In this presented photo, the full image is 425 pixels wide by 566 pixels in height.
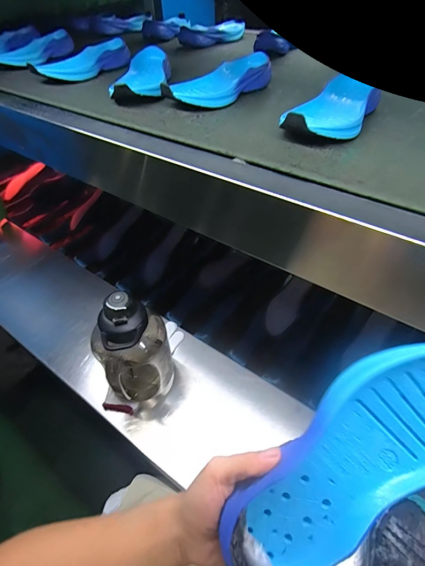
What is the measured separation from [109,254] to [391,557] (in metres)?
0.87

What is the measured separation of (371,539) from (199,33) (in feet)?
3.57

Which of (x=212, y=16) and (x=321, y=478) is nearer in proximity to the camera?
(x=321, y=478)

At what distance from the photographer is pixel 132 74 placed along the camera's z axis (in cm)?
58.0

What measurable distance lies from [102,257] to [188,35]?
0.62 meters

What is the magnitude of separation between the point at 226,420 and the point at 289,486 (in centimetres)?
36.1

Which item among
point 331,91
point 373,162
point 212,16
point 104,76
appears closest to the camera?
point 373,162

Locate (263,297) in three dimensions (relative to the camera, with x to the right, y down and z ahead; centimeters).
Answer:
(13.0, 3.8, 79.8)

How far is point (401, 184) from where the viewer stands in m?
0.34

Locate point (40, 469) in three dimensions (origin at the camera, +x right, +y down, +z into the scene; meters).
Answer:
(-0.574, 0.625, 1.043)

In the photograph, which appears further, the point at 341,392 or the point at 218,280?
the point at 218,280

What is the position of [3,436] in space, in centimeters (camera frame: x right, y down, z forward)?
(-72.0, 53.0, 107.2)

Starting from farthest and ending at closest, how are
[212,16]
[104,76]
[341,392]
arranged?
[212,16]
[104,76]
[341,392]

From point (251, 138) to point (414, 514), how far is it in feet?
1.90

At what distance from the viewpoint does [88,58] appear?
2.135 feet

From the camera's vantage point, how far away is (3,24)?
2.621 feet

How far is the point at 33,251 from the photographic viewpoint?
2.929 feet

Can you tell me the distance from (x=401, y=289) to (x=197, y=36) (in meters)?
0.79

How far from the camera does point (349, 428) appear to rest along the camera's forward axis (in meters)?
0.23

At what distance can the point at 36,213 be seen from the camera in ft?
3.48

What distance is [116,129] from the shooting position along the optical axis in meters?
0.46

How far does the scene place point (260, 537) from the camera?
226 mm

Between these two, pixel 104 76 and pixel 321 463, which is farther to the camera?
pixel 104 76
